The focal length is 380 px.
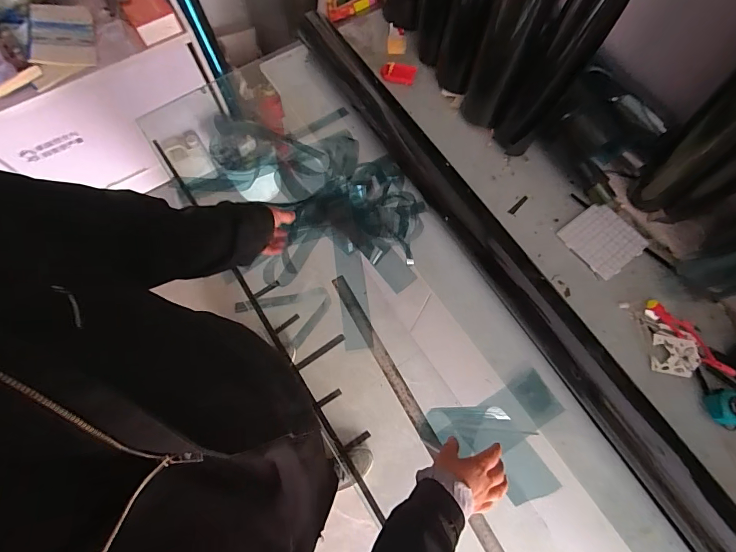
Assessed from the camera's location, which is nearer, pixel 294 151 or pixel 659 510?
pixel 659 510

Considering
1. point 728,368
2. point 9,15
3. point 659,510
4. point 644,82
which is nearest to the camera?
point 659,510

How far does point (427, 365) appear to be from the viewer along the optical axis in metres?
1.496

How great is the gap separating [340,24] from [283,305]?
3.424 ft

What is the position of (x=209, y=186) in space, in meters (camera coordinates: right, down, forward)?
(-0.400, -0.225, 0.954)

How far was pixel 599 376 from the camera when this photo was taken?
73.3 cm

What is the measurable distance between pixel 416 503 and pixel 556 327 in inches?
18.68

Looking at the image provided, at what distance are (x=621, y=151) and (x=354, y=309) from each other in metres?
0.727

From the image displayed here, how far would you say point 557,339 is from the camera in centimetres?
78.4

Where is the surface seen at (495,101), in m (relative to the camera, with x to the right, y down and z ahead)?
(0.313, -0.431, 0.933)

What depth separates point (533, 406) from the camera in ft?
2.489

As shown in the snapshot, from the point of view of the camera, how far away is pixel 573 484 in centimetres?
116.4

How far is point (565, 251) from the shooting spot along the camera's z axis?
86.9 cm

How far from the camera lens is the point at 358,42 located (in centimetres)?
113.9

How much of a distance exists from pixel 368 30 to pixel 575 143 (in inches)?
28.81

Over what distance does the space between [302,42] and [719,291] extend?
46.38 inches

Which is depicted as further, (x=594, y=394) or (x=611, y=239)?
(x=611, y=239)

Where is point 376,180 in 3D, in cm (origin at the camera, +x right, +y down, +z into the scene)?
(1.9, -22.9, 90.9)

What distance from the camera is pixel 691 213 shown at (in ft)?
2.760

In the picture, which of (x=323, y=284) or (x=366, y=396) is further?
(x=323, y=284)

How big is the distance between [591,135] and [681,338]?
0.491 m

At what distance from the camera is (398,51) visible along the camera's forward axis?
110.2cm

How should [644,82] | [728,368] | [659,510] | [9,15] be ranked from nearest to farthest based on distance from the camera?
[659,510] → [728,368] → [644,82] → [9,15]
